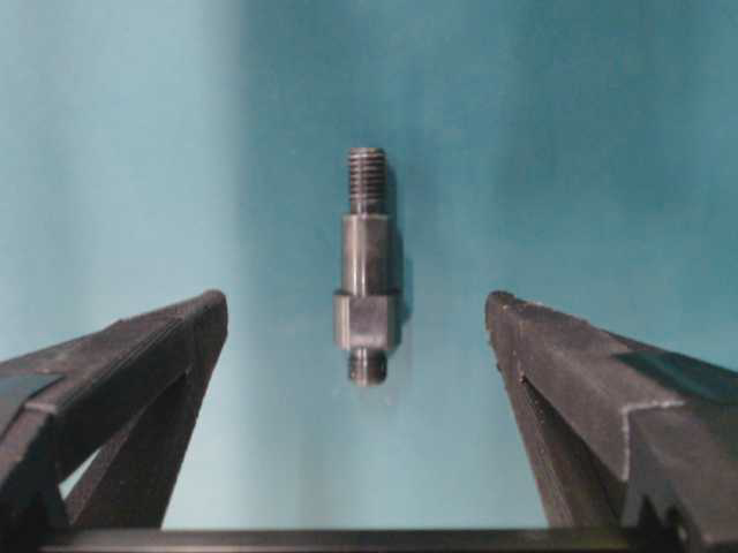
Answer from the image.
**Question:** Any idea how far the stepped dark grey threaded shaft near x=366, y=265 is from the surface at x=644, y=194?
**Answer:** Approx. 3.3 inches.

**Question:** What depth would a depth sensor at the camera report for the stepped dark grey threaded shaft near x=366, y=265?
**Answer:** Approx. 8.2 inches.

**Question:** What distance is the surface at x=354, y=227 from the camera at?
**Answer:** Approx. 8.2 inches.

